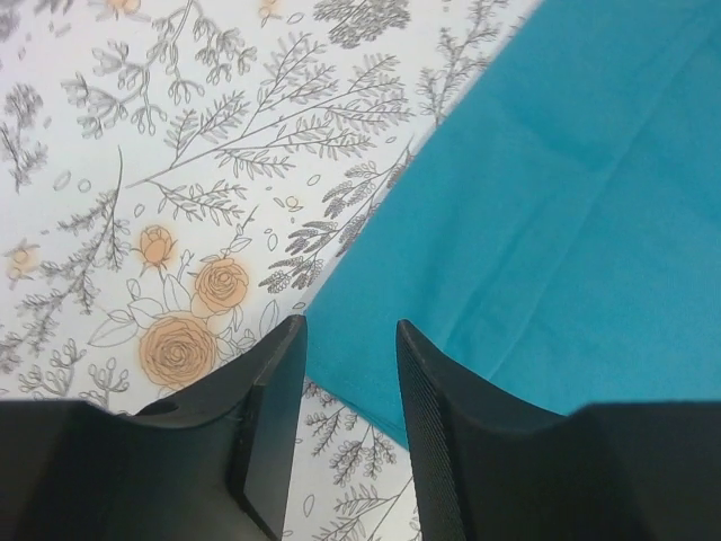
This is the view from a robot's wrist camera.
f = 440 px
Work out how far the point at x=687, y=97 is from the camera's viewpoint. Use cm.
Approximately 25 cm.
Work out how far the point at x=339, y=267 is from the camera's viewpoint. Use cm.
Approximately 23 cm.
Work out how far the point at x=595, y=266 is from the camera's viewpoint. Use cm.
Approximately 24 cm.
